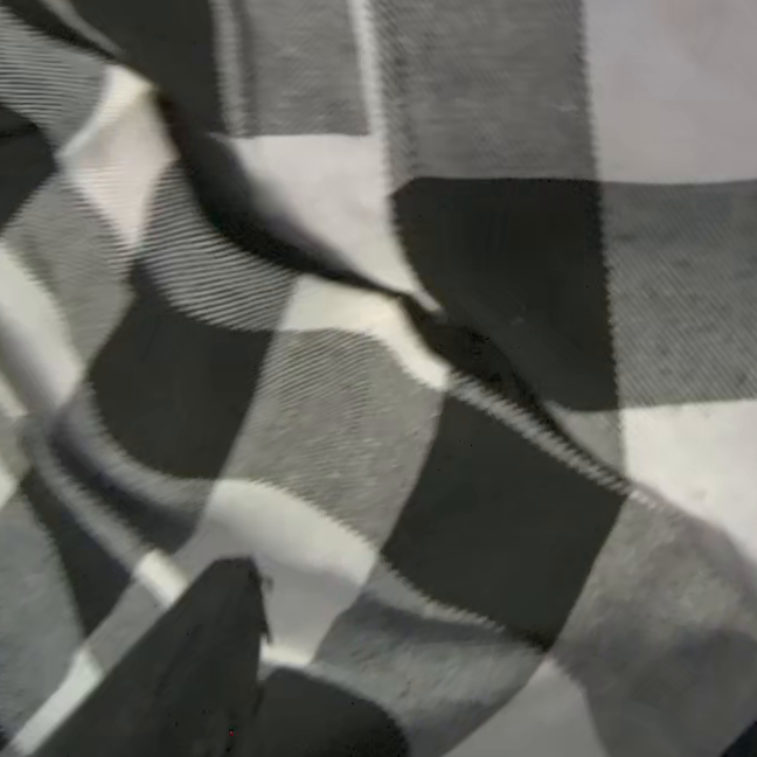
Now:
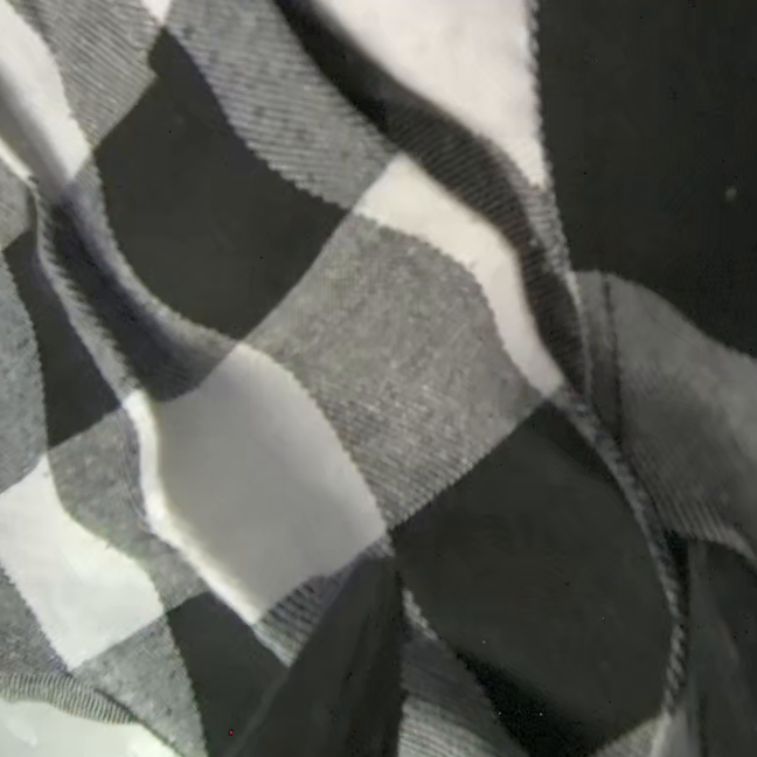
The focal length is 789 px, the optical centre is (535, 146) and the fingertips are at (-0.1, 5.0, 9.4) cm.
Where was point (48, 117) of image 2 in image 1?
[46, 356]
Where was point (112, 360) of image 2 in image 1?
[124, 537]
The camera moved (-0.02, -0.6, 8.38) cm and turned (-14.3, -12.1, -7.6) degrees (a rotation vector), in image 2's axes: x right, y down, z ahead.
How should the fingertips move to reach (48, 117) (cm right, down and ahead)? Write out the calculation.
In image 1: (46, 356)
Lens distortion: small
Corrected for the turn = (46, 356) rotated by (14.3, 12.1, 7.6) degrees = (253, 96)
Shift in x = 253 - 48 = 205 px
Pixels from centre = 253 - 535 = -282 px
Depth = (focal length × move right - pixels from centre × move ahead) / shift = (789 × (-0.02) - (-282) × 8.38) / 205 = (-15.78 - (-2363.16)) / 205 = 2347.38 / 205 = 11.5 cm
Right of the camera = (x - centre x) × depth / focal length = (48 - 535) × 11.5 / 789 = -7.1 cm
Down from the camera = (y - centre y) × depth / focal length = (117 - 146) × 11.5 / 789 = -0.4 cm
Offset = (right, down, depth) - fingertips = (-7.1, -0.4, 11.5) - (-0.1, 5.0, 9.4) = (-7.0, -5.4, 2.1) cm
Between the fingers? no
